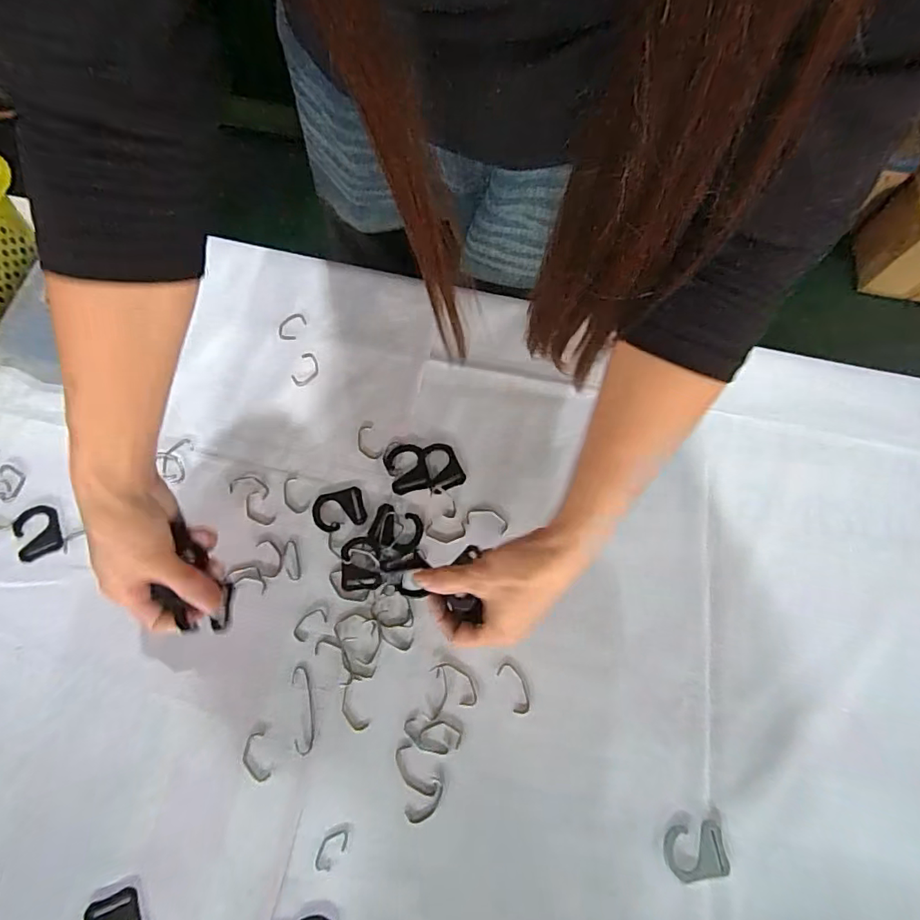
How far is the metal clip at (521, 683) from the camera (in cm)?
40.1
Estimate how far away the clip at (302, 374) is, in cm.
48.6
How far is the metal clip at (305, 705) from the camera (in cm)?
39.2
